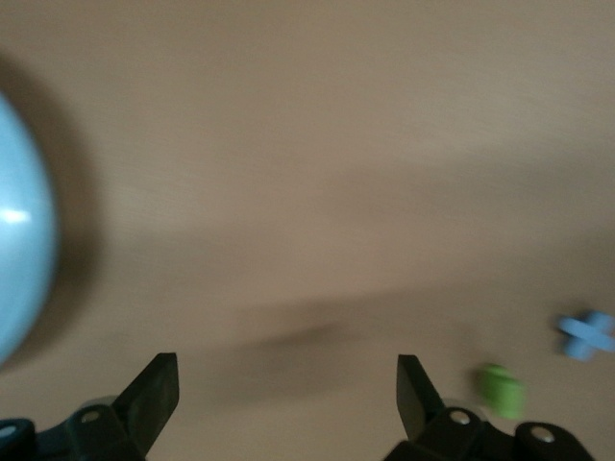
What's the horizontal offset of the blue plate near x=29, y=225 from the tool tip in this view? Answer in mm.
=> Something like 130 mm to the left.
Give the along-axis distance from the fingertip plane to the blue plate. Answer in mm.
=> 26 mm.
